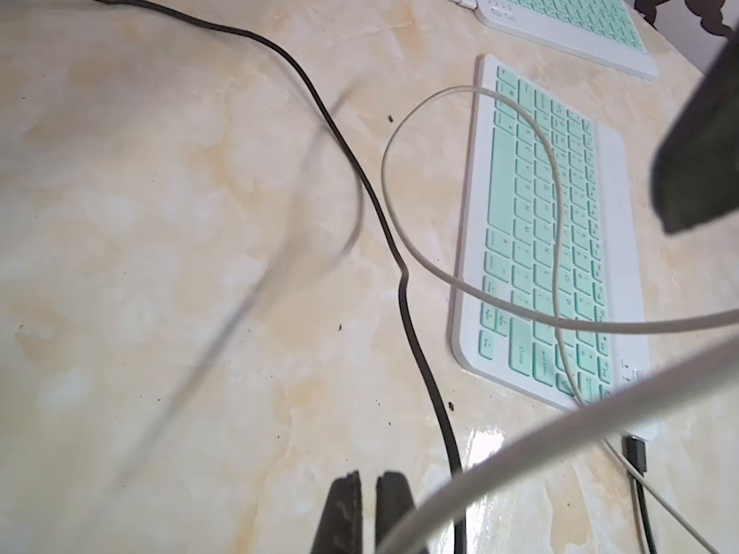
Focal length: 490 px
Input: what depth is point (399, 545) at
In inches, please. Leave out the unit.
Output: 3
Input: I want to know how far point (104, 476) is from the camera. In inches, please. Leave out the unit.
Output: 7
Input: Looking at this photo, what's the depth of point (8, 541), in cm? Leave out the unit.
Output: 16
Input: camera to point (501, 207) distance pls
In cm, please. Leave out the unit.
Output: 33
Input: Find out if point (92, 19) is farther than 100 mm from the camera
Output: Yep
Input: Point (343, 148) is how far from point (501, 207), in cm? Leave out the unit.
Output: 12
